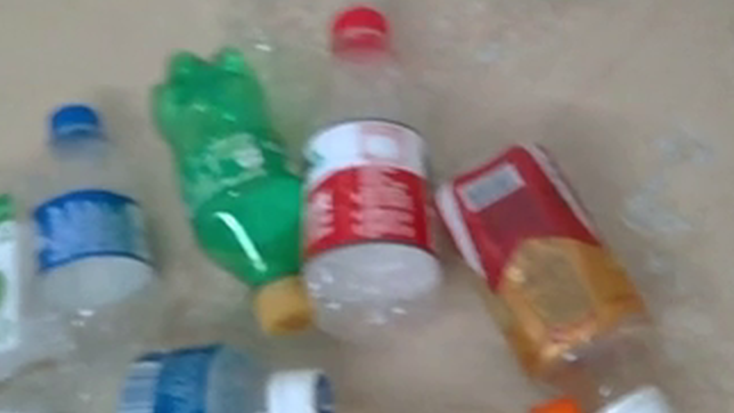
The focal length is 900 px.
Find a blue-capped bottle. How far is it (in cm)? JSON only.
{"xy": [92, 243], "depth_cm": 45.8}
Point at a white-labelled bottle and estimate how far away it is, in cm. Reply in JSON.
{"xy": [370, 261], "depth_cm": 38.6}
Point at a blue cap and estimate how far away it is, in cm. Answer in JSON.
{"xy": [76, 122], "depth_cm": 52.1}
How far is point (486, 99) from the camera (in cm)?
47.3
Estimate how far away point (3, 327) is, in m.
0.47
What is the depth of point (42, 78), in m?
0.59
